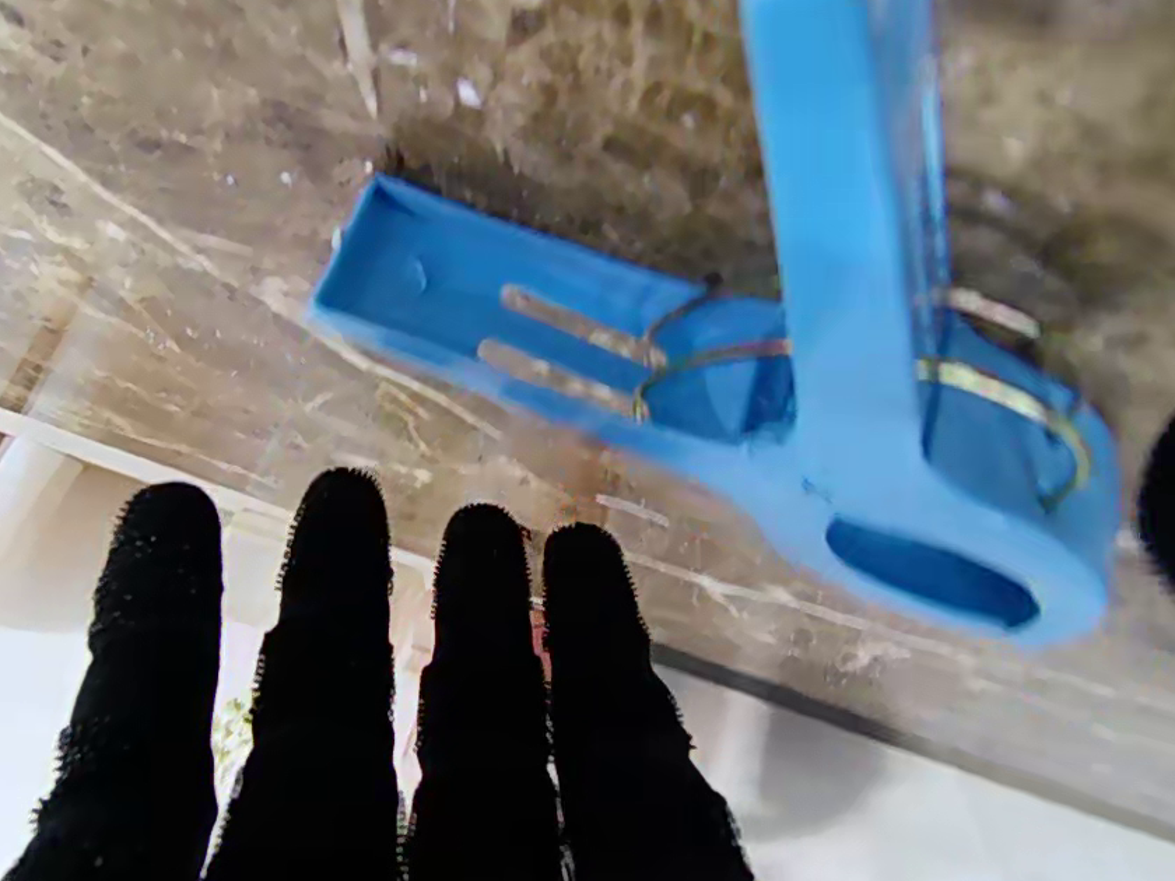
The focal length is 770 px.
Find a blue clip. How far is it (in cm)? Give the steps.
Pixel: (916, 463)
Endpoints: (695, 479), (931, 9)
Apparent size = √((931 − 695)² + (479 − 9)²) = 526 px
Physical size ≈ 7.6 cm
Distance = focal length × physical size ÷ apparent size = 770 × 7.6 ÷ 526 = 11.1 cm
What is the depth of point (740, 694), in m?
0.53
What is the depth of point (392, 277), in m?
0.13
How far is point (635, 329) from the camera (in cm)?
12.8
